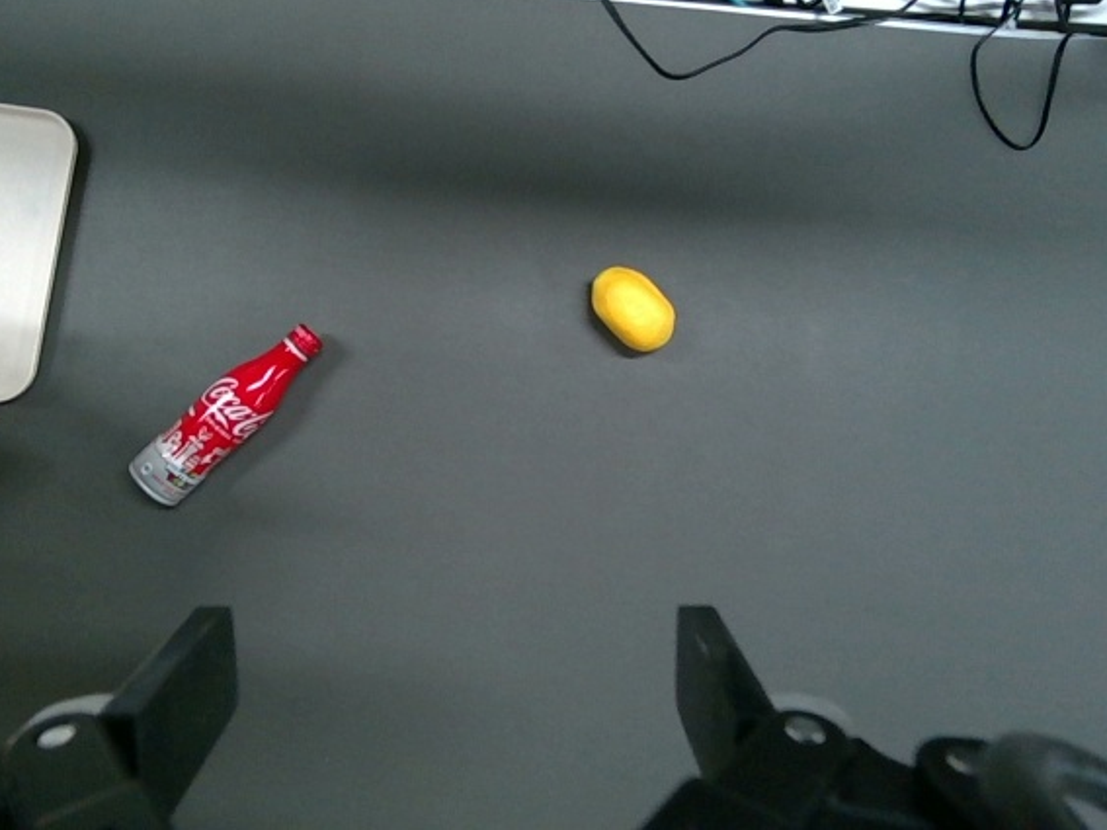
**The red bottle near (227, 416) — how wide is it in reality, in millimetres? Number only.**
54

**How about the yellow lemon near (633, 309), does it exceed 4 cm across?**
yes

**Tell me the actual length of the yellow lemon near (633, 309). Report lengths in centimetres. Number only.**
8.6

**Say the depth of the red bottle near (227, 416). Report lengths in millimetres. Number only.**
628

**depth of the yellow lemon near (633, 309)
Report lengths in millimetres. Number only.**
652

